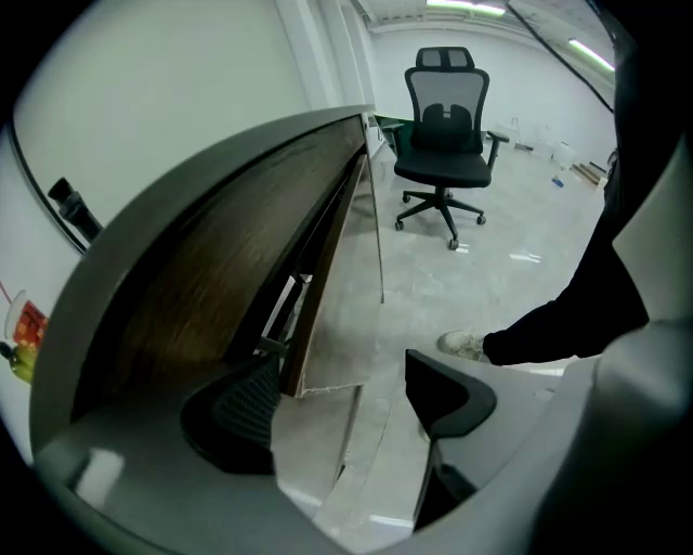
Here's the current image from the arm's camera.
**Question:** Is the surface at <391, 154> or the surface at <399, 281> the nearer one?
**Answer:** the surface at <399, 281>

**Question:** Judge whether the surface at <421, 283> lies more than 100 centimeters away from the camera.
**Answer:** no

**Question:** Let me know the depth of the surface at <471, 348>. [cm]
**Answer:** 52.9 centimeters

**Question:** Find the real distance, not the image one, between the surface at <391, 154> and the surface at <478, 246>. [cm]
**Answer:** 192.5 centimeters

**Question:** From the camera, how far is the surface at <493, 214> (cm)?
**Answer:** 85.2 centimeters

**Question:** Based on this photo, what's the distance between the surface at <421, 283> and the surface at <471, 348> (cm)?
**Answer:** 36.7 centimeters

